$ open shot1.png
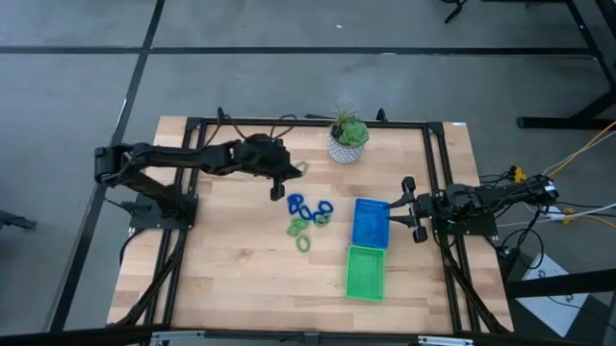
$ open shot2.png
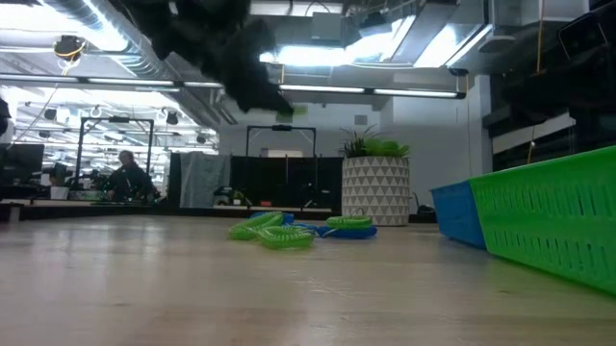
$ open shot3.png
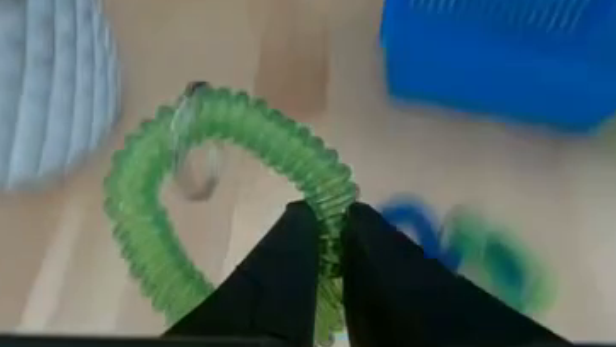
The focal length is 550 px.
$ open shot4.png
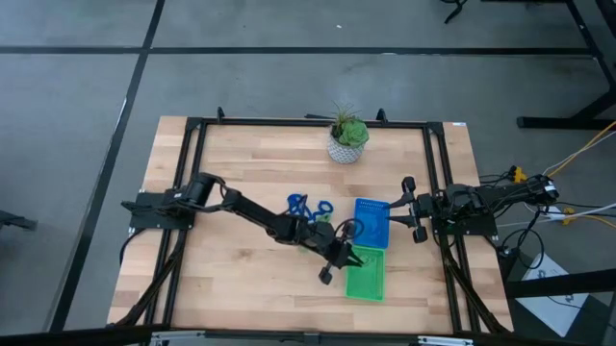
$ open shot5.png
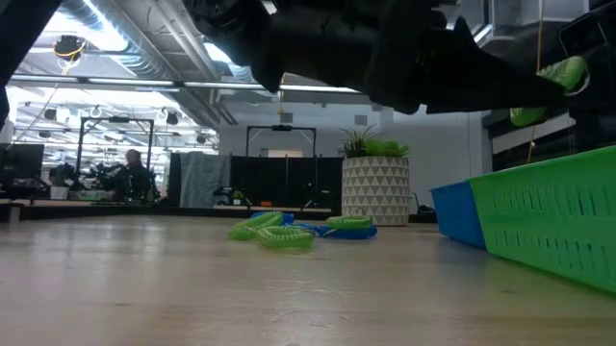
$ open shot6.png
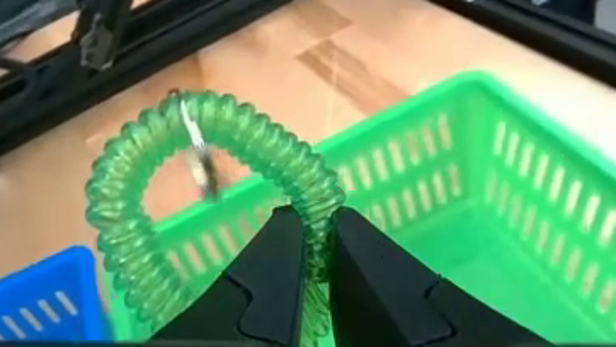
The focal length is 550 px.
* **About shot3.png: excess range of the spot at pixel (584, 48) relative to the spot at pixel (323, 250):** 28 cm
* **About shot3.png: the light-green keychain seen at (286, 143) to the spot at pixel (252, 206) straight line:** 20 cm
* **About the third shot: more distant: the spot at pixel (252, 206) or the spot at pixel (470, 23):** the spot at pixel (470, 23)
